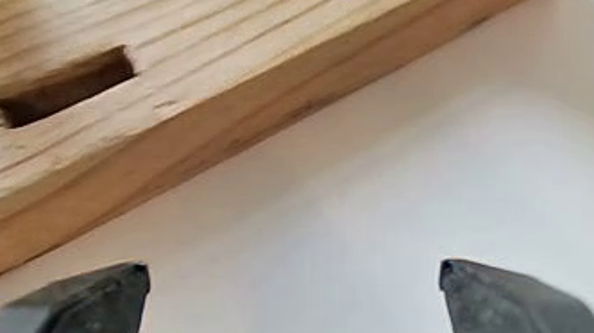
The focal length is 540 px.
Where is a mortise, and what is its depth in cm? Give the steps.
Position in the image: (24, 104)
Edges: (1, 112), (129, 60)
Span in pixels = √((129 − 1)² + (112 − 60)²) = 138 px
Physical span ≈ 3.3 cm
Depth = focal length × physical span ÷ span in pixels = 540 × 3.3 ÷ 138 = 12.9 cm
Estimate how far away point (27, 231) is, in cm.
12.8
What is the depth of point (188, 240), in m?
0.141
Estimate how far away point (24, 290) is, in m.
0.132
